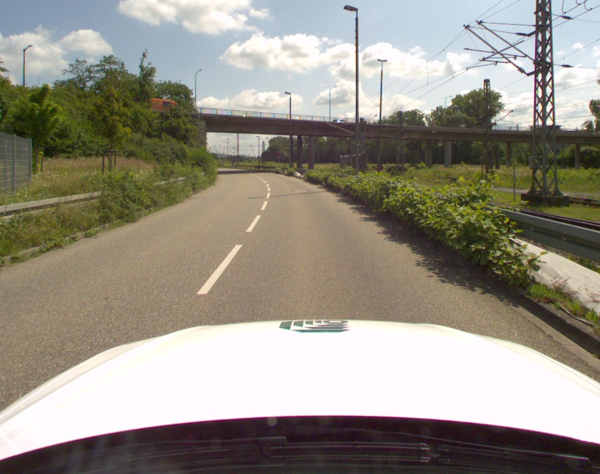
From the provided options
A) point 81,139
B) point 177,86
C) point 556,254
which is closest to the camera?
point 556,254

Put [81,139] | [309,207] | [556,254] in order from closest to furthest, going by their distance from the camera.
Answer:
[556,254] < [309,207] < [81,139]

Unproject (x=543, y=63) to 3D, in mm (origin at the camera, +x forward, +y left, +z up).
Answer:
(15478, -9636, 6695)

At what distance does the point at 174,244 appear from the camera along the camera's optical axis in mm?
8194

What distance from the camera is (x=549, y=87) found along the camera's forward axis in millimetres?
16315

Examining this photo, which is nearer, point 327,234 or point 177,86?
point 327,234

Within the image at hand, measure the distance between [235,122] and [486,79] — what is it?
116 ft

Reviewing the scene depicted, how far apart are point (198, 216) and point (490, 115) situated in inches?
1267

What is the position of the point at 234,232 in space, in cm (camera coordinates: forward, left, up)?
(949, 146, 13)

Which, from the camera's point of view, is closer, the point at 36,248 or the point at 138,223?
the point at 36,248

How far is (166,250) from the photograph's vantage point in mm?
7688

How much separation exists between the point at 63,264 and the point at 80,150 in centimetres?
3305

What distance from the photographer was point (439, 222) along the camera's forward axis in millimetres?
6470

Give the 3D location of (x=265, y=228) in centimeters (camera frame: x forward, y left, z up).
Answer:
(992, 79, 22)

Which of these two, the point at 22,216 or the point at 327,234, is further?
the point at 327,234

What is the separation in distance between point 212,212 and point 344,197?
20.8 feet

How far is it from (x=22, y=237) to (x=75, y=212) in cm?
177

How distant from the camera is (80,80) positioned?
59873 millimetres

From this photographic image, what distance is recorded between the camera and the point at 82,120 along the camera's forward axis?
39906 millimetres

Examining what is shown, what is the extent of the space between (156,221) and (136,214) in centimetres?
109

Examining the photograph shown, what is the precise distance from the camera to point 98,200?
409 inches

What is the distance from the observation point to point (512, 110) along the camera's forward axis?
3415 centimetres

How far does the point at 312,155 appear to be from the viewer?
70475mm
